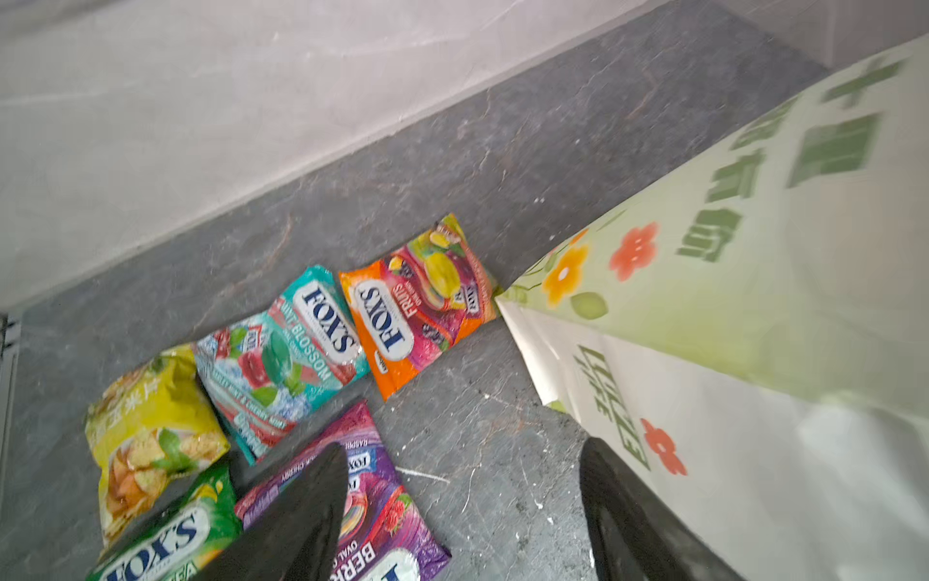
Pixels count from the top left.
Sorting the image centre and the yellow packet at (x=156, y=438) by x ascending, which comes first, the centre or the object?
the object
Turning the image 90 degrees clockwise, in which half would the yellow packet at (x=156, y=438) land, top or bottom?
top
